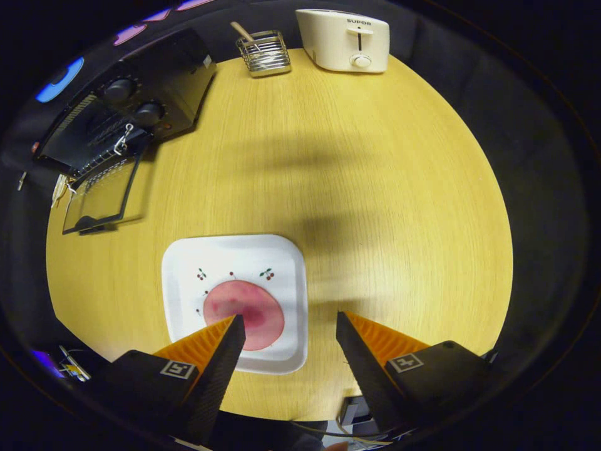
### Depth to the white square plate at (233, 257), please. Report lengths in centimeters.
19.6 centimeters

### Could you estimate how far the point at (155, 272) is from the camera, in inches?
8.1 inches

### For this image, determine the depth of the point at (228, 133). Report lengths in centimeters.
23.5 centimeters

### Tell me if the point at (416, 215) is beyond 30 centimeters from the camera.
Nope

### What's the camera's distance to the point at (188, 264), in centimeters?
19.9 centimeters

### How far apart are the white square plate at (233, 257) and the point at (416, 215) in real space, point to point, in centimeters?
19.8 centimeters

